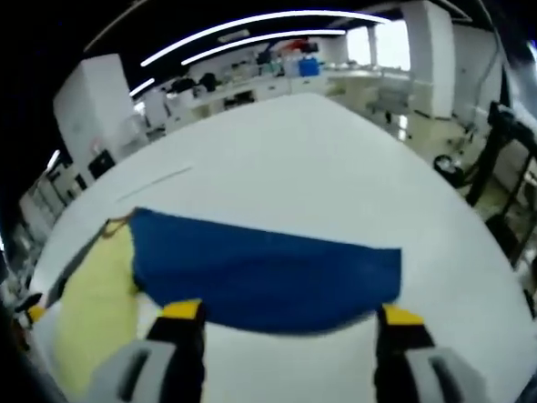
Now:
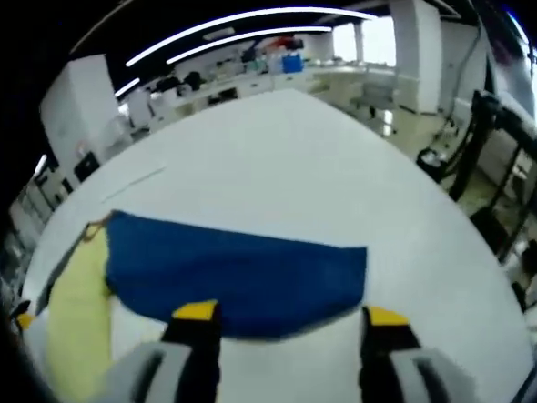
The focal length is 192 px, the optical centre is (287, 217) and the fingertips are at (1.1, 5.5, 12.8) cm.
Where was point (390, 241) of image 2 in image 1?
[408, 243]
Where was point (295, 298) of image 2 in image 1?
[330, 297]
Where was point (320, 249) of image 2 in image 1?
[355, 250]
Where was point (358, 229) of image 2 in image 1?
[378, 231]
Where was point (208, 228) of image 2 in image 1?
[243, 228]
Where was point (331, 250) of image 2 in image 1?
[367, 251]
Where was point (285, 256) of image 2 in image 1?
[321, 255]
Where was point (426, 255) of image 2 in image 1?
[445, 257]
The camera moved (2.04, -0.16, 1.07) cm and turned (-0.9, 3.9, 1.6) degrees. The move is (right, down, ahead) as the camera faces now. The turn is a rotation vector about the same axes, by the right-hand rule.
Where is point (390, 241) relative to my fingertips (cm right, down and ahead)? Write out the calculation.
Match in image 1: (408, 243)
Lens distortion: too large to triangulate
Estimated depth ≈ 15.9 cm
Right of the camera ≈ 9.5 cm
Down from the camera ≈ 2.2 cm
From the fingertips = (right, down, depth) - fingertips = (9.5, 2.2, 15.9) - (1.1, 5.5, 12.8) = (8.4, -3.3, 3.1) cm
Between the fingers? no
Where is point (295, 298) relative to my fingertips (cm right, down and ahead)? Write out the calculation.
Match in image 1: (330, 297)
Lens distortion: too large to triangulate
Estimated depth ≈ 13.8 cm
Right of the camera ≈ 0.6 cm
Down from the camera ≈ 6.3 cm
From the fingertips = (right, down, depth) - fingertips = (0.6, 6.3, 13.8) - (1.1, 5.5, 12.8) = (-0.5, 0.8, 1.0) cm
Between the fingers? maybe
